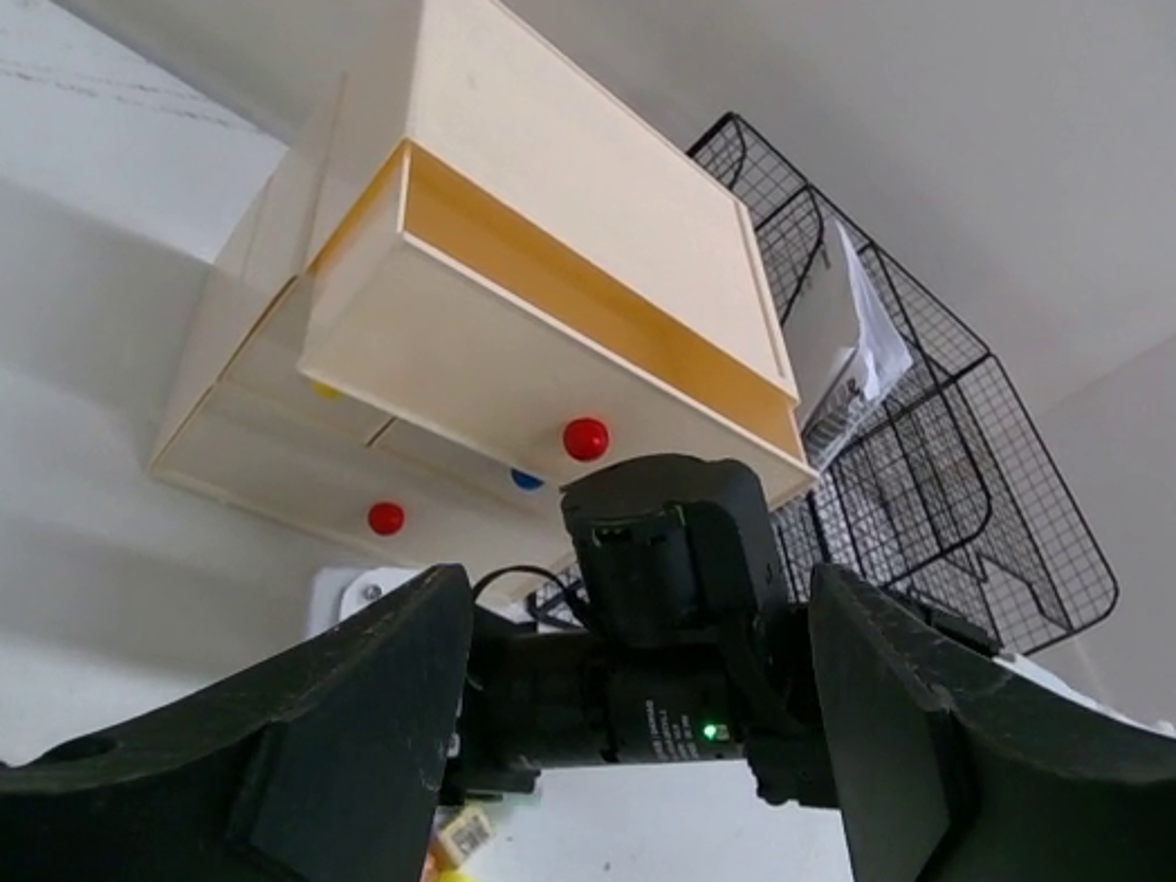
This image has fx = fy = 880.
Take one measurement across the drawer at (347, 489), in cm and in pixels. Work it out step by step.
Physical size ≈ 21.2 cm
Edges: (185, 429), (549, 564)
Size in pixels = √((549 - 185)² + (564 - 429)²) = 388 px
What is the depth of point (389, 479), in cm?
46.0
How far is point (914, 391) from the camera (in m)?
0.951
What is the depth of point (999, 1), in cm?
65.5
